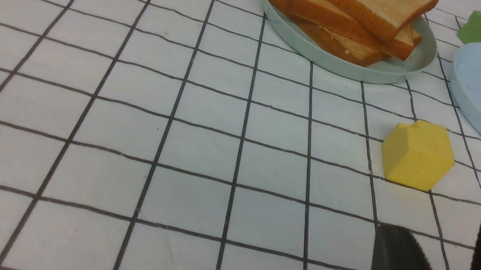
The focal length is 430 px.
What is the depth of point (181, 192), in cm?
23.2
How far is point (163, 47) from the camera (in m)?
0.308
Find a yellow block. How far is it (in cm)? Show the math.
Pixel: (417, 155)
Endpoints: (382, 143), (453, 165)
Apparent size = sqrt((453 - 382)^2 + (165 - 143)^2) = 74 px
True size: about 5.0 cm
Distance = focal length * true size / apparent size = 430 * 5.0 / 74 = 29.1 cm
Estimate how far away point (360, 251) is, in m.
0.248
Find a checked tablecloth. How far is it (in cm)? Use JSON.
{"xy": [158, 140], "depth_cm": 25.0}
